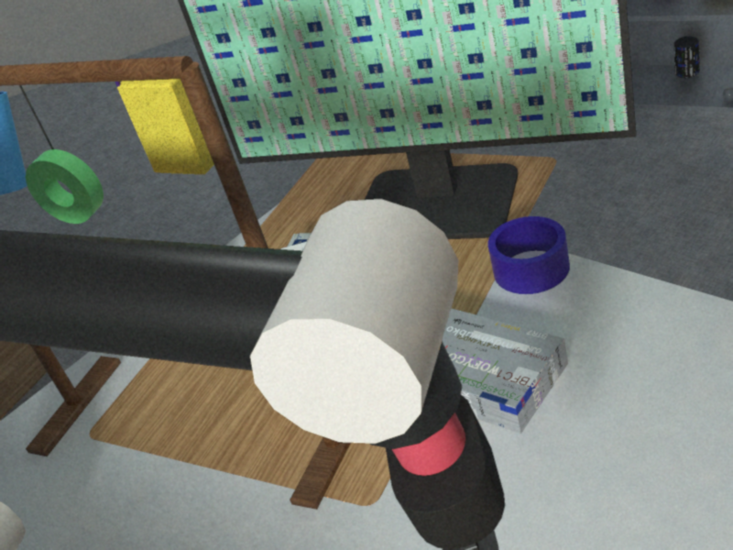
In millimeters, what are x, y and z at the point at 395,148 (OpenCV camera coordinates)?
(40, -173, 1278)

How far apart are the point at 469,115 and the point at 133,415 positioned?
22.43 inches

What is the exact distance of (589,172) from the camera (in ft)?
8.768

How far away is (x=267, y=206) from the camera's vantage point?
2954mm

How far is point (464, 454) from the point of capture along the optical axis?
55.0 centimetres

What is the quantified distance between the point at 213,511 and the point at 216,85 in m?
0.598

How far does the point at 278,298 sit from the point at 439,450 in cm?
13.9

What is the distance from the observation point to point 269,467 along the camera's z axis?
100.6cm

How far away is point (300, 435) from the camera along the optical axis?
103.3 cm

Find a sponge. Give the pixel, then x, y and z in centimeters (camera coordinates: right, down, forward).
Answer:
(166,126), at (-16.8, -12.5, 78.2)

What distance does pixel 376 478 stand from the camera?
96.0 cm

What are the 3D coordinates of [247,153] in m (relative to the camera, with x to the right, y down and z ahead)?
(-0.172, -0.176, 1.349)

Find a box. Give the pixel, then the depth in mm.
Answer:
[503,367], 985 mm

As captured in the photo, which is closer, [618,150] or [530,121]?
[530,121]

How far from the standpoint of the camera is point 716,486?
2.808 feet

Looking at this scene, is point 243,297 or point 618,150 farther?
point 618,150

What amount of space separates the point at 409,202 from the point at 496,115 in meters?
0.195

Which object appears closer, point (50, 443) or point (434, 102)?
point (50, 443)

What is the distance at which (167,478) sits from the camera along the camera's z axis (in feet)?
3.386
